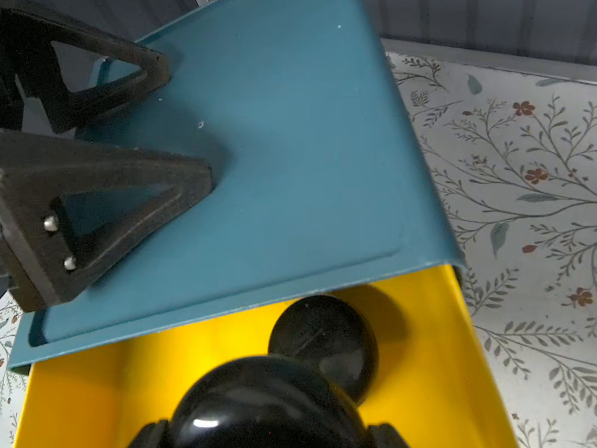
Q1. Does the camera see the spot at pixel (37, 71) at a greater distance than the spot at pixel (378, 264)?
A1. Yes.

Q2. Now find how far the yellow drawer at (78, 423) is from the spot at pixel (37, 71). (in inches) A rough figure will do. Just the number.
A2. 7

Q3. I need to know which of the spot at pixel (376, 118) and the spot at pixel (123, 421) is farther from the camera.
A3. spot at pixel (123, 421)

Q4. How far apart are the spot at pixel (378, 264) and the spot at pixel (376, 118) in real space, point to point, in inches? A rough figure will do. Just the number.
A4. 2

Q5. How far into the scene is the spot at pixel (124, 277), counting from the camera, in inches? A rough figure will do. Just the number.
A5. 6

Q6. Can you tell how far the yellow drawer at (78, 423) is from the camera, in inches? A rough figure will do. Just the number.
A6. 7

